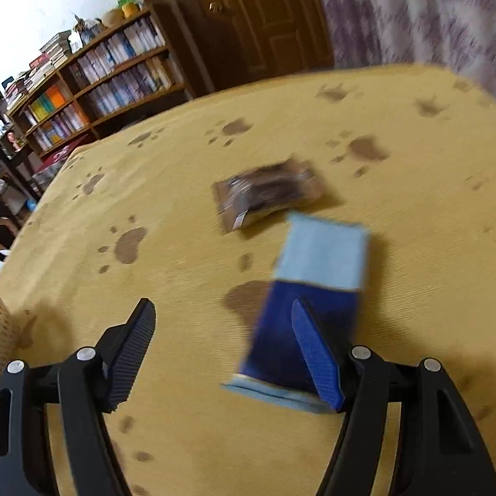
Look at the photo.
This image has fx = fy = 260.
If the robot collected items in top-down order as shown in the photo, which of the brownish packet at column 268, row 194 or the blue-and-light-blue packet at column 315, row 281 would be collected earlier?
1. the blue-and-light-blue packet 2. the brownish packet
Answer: 2
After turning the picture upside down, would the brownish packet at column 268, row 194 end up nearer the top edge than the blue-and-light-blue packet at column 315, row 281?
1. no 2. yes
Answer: 1
